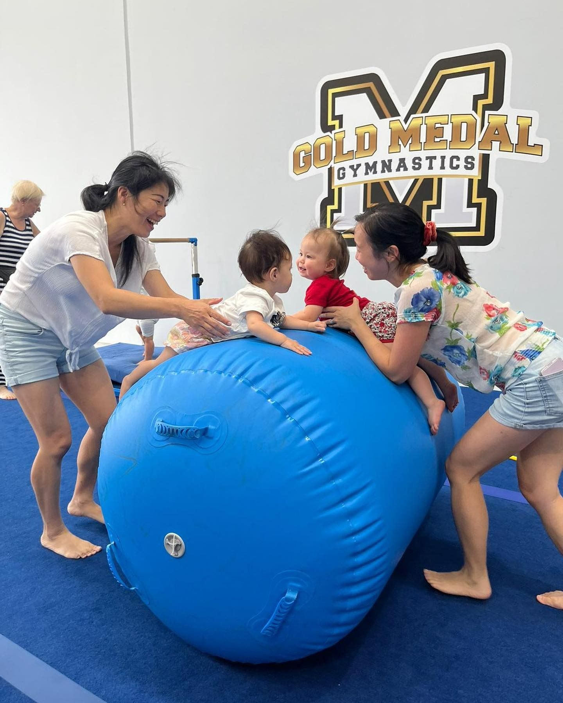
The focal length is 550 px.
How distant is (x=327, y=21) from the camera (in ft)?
13.5

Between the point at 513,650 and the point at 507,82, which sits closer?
the point at 513,650

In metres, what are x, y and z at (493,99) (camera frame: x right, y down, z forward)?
(1.40, -1.67, 3.66)

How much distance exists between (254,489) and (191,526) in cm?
19

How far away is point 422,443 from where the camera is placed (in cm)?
163

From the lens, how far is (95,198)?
187cm

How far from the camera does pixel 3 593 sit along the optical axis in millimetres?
1853

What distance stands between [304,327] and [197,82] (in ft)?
12.6

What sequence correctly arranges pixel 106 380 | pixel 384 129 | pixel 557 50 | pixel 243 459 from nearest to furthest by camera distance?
pixel 243 459, pixel 106 380, pixel 557 50, pixel 384 129

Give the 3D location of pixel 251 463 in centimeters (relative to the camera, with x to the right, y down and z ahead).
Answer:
(-7, 25, 124)

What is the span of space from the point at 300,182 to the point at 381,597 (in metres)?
3.44

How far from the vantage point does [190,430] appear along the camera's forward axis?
4.19ft

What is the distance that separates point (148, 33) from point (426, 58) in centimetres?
256

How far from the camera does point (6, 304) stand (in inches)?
74.2

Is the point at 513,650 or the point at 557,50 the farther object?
the point at 557,50

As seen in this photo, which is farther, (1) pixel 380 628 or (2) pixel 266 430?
(1) pixel 380 628

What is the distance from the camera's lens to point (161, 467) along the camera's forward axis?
4.32 feet

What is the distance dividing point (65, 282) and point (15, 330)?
0.25 m

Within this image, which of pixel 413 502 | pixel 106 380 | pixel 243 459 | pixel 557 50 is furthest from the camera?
pixel 557 50

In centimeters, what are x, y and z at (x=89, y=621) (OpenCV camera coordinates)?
(-59, 83, 171)

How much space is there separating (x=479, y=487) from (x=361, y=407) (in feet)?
1.99

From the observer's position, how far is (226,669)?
1.50 metres

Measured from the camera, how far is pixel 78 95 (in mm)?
5426
